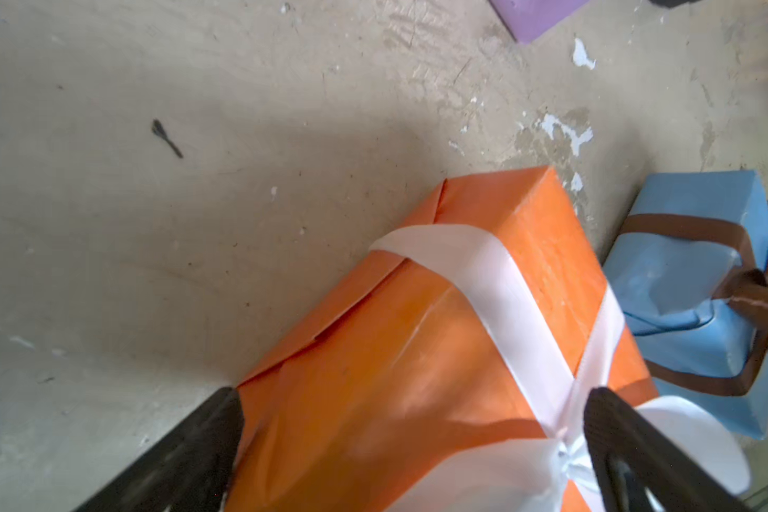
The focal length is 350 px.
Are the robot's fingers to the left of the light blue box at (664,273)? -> Yes.
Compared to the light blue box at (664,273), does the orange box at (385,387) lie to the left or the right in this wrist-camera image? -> Left.
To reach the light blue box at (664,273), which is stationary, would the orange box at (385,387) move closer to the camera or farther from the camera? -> Farther.
